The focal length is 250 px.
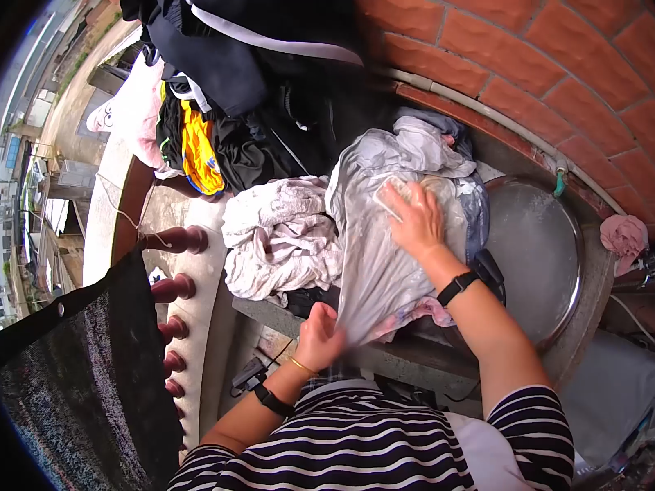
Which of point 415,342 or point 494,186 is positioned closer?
point 494,186

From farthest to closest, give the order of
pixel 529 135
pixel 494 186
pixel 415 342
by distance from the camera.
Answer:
1. pixel 415 342
2. pixel 494 186
3. pixel 529 135

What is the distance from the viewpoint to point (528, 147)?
36.4 centimetres

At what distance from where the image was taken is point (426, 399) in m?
0.526

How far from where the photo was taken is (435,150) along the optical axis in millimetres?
396

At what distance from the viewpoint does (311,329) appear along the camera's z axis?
40.7 centimetres

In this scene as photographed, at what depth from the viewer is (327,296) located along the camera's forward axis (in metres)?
0.483

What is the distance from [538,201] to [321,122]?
51.1 cm

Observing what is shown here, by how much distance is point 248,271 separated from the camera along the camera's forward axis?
0.451m

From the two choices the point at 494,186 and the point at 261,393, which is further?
the point at 494,186

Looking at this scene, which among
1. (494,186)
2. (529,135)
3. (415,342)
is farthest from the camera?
(415,342)

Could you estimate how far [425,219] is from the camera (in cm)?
41.3

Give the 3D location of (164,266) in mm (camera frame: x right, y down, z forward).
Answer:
(-3687, 484, 4797)

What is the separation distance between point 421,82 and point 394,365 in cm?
55.4

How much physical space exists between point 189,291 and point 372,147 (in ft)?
3.363

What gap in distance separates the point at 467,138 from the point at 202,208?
1.027m

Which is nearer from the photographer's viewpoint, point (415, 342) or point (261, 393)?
point (261, 393)

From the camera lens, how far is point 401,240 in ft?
1.481

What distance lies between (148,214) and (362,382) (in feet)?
19.955

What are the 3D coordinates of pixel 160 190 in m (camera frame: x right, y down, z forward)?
(-3.809, -1.197, 4.671)

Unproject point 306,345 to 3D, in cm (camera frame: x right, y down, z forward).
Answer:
(-3.8, 16.8, 40.0)

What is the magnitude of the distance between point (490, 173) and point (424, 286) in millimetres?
382

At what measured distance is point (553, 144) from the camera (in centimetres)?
32.8
